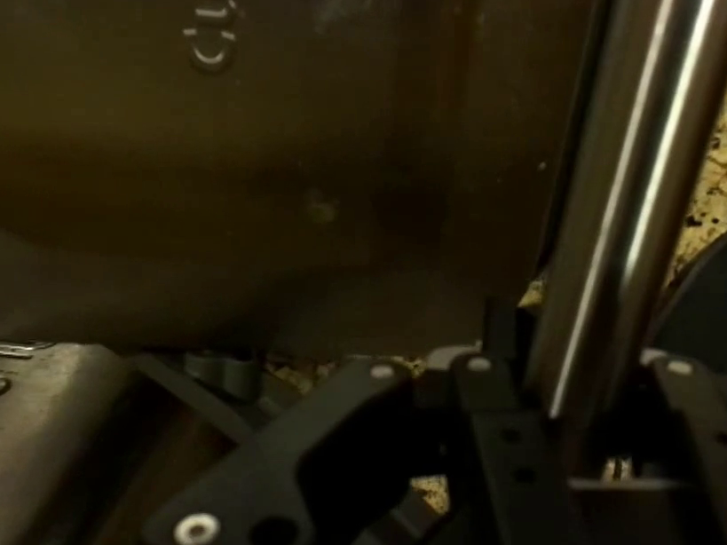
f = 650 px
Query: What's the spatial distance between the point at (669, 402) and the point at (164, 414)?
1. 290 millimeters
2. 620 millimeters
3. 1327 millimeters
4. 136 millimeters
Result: 1. 290 millimeters
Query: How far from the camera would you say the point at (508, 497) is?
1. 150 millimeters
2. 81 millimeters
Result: 2. 81 millimeters
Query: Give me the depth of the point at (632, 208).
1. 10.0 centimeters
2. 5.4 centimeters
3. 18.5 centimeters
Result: 1. 10.0 centimeters
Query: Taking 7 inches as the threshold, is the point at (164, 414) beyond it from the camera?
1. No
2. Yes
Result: 2. Yes
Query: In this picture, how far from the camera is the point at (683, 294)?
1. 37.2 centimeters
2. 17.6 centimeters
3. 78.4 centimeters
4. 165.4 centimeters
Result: 1. 37.2 centimeters
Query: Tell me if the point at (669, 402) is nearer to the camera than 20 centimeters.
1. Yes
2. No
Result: 1. Yes
